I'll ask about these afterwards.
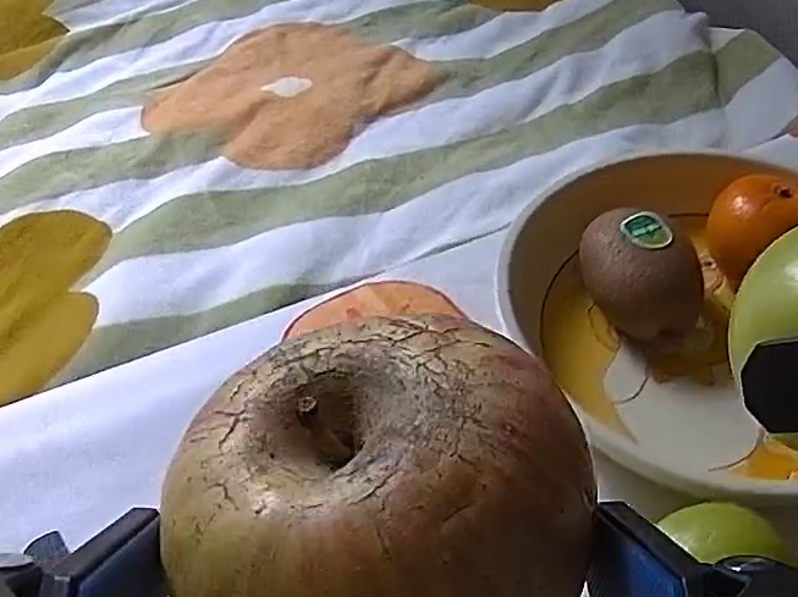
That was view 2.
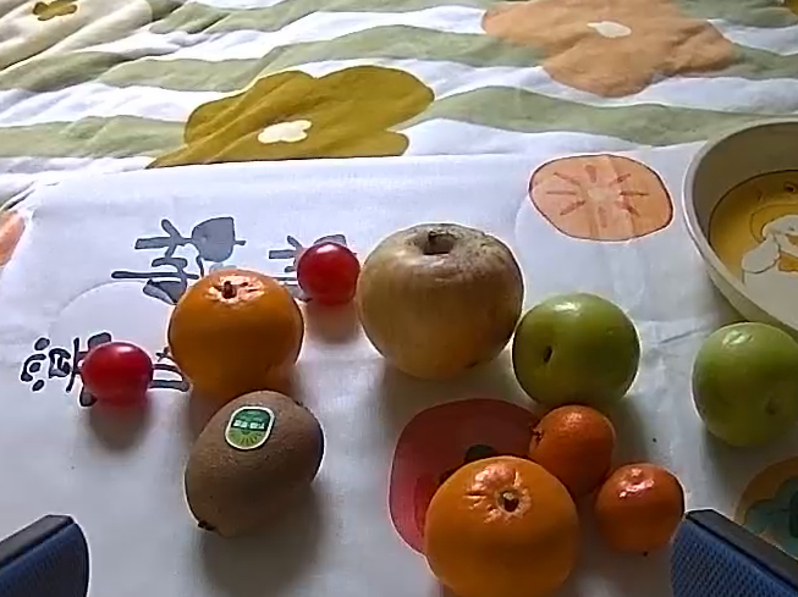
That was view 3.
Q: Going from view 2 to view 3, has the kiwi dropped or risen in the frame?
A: Dropped
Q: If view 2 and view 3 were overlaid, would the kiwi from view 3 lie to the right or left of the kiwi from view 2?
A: Left
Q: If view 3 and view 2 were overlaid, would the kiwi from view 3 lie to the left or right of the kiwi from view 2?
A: Left
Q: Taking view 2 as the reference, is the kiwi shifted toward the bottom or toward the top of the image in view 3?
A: Toward the bottom
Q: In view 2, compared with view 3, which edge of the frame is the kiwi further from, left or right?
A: Left
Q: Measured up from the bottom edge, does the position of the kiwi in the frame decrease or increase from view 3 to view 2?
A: Increase
